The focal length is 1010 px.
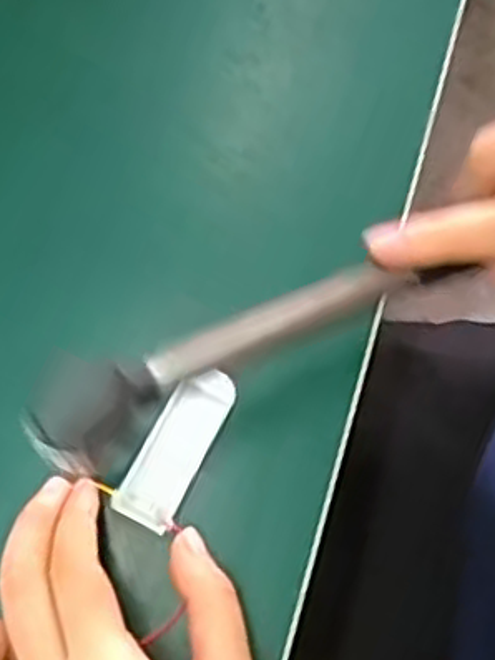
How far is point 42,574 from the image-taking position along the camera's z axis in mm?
305

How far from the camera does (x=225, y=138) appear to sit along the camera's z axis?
0.378 m

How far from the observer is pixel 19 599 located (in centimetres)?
30.3

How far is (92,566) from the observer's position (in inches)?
12.11

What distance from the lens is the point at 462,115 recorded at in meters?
1.180

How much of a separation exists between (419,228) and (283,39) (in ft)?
0.422

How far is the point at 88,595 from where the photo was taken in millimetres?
301

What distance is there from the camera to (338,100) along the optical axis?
1.260 feet

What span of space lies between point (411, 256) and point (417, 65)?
0.406ft

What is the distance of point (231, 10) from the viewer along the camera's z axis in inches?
15.48

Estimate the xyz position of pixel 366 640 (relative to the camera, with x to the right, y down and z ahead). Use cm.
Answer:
(5.5, 14.6, 48.5)

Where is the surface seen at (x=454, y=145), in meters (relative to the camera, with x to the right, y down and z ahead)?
(0.232, -0.209, 1.155)

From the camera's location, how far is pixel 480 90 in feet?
3.964

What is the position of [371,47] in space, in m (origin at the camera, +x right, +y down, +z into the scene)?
(0.047, -0.109, 0.390)
